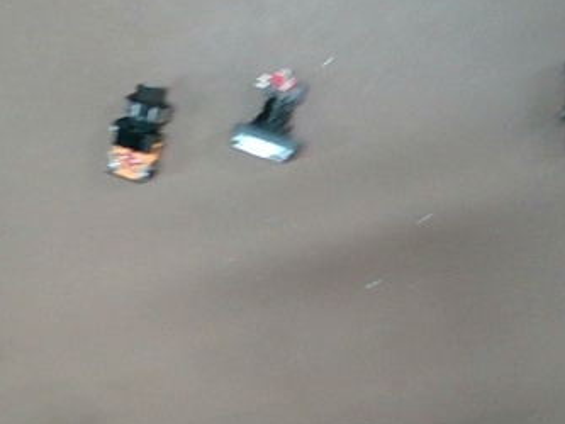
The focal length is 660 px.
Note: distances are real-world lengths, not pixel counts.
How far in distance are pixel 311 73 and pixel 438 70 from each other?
94mm

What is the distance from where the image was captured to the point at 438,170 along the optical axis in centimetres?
52.9

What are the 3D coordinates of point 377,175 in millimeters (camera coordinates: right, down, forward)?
(73, -29, 534)

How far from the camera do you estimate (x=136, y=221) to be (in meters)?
0.56

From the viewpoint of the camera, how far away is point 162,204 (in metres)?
0.56

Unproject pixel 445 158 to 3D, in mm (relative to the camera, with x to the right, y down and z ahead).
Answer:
(123, -41, 527)

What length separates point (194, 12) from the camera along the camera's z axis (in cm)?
51.8

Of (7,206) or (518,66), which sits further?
(7,206)

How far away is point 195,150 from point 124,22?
0.12m

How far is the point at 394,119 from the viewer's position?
1.717 ft

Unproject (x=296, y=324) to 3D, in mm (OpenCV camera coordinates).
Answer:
(10, 96, 568)

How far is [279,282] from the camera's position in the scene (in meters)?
0.56

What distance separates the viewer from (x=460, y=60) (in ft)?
1.67

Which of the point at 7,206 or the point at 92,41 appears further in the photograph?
the point at 7,206

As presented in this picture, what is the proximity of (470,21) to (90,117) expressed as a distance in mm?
308

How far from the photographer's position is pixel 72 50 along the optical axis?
53.2cm

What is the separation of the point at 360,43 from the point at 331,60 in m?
0.03

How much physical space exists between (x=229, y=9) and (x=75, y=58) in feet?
0.45

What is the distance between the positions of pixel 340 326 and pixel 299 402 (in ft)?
0.27

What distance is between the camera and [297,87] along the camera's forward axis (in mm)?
513

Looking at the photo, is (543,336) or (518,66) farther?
(543,336)
